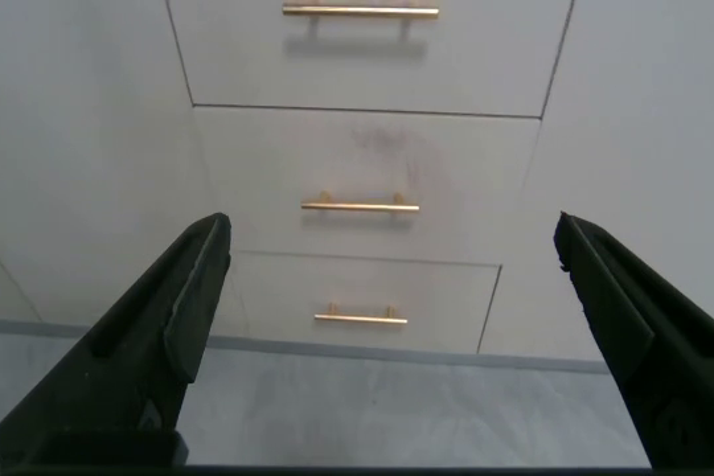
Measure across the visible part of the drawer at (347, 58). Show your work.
Real span ≈ 38.1 cm
Endpoints: (184, 58), (554, 58)
Span in pixels = 554 − 184 = 370 px
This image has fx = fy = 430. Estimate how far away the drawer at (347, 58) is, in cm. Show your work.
Distance from the camera = focal length × real span ÷ span in pixels = 430 × 38.1 ÷ 370 = 44.3 cm
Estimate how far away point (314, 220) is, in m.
0.570
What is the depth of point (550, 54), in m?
0.417
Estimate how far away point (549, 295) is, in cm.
61.7
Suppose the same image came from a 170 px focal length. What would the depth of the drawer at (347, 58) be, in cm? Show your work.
Distance from the camera = focal length × real span ÷ span in pixels = 170 × 38.1 ÷ 370 = 17.5 cm
